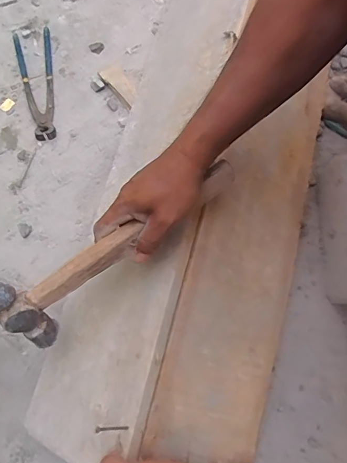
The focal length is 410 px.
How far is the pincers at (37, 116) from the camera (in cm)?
70.7
